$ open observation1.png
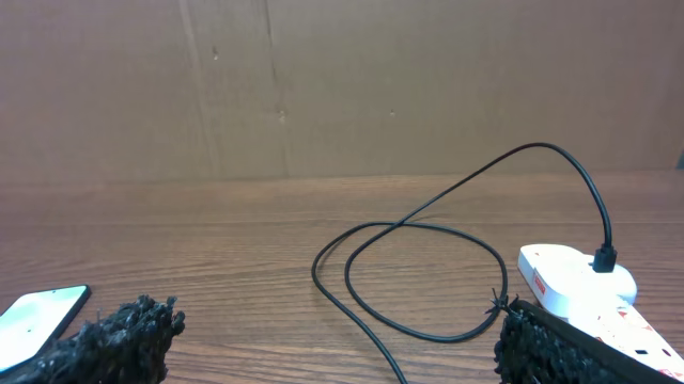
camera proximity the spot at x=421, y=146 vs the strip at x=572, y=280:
strip at x=572, y=280
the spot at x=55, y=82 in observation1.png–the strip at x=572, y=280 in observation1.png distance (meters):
0.820
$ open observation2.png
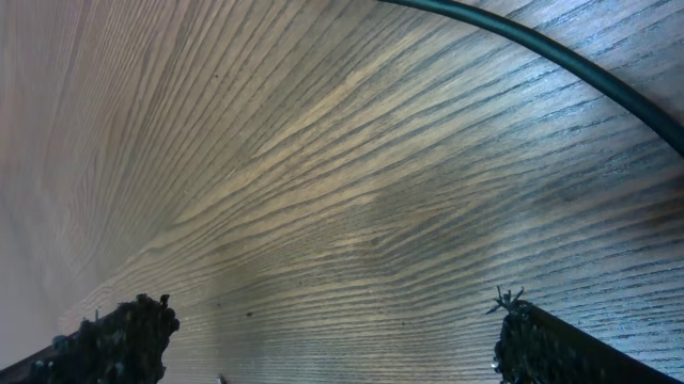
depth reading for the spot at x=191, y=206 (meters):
0.274
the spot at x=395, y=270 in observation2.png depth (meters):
0.170
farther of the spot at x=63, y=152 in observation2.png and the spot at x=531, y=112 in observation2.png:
spot at x=63, y=152 in observation2.png
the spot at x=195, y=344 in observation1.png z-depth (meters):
0.320
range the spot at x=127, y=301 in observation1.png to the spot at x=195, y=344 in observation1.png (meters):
0.115
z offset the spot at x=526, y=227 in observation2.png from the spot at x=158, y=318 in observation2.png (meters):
0.039
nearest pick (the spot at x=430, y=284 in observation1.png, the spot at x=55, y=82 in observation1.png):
spot at x=430, y=284 in observation1.png
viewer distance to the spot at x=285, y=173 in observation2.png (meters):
0.201
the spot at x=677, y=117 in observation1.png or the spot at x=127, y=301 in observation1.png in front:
spot at x=127, y=301 in observation1.png
